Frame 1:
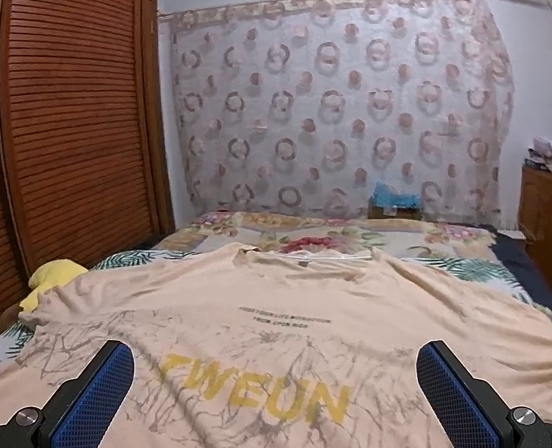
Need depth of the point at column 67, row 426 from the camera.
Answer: 6.4 cm.
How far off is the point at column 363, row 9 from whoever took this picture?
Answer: 178.5 cm.
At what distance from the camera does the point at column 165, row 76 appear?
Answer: 218.6 cm.
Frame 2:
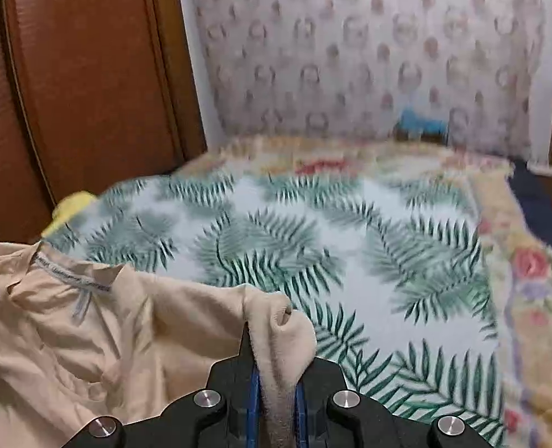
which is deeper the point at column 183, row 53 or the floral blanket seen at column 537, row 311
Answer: The point at column 183, row 53.
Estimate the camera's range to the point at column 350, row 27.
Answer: 181.1 cm.
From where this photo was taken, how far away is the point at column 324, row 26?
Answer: 185.8 cm.
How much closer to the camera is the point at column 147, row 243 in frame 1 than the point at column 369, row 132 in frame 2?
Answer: 77.3 cm.
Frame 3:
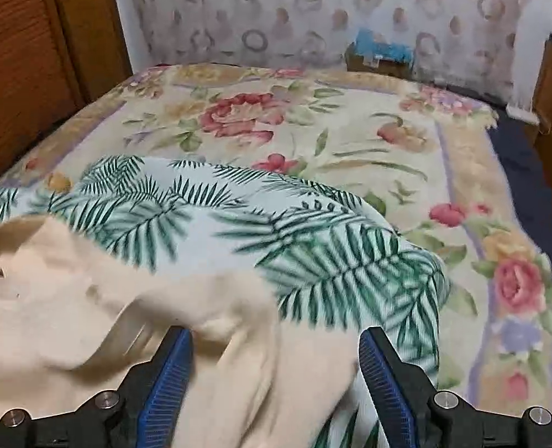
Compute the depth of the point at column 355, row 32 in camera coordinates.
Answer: 151.8 cm.
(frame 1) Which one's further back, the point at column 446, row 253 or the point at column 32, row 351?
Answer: The point at column 446, row 253.
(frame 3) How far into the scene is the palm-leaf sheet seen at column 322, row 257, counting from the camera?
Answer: 15.4 cm.
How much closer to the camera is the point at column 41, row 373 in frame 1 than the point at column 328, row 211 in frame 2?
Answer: 14.4 cm.
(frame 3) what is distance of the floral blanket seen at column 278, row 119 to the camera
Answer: 87.5 cm.
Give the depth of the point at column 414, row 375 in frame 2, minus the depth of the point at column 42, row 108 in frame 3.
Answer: -73.2 cm.
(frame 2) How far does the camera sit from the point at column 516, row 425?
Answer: 36.3 cm.
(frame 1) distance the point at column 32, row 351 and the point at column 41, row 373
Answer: 4.9 cm.
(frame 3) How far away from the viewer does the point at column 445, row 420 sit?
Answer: 6.3 cm.
